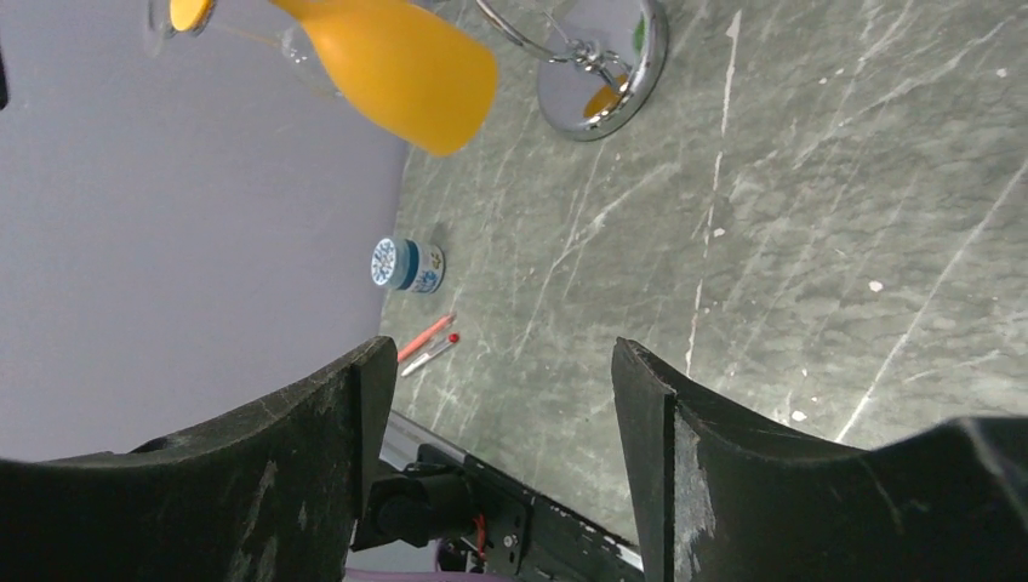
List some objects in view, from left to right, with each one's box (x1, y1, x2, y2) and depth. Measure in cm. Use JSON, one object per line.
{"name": "orange juice bottle", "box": [269, 0, 498, 155], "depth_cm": 31.1}
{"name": "blue and white jar", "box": [371, 238, 445, 293], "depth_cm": 62.6}
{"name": "round chrome stand", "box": [475, 0, 669, 141], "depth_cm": 47.9}

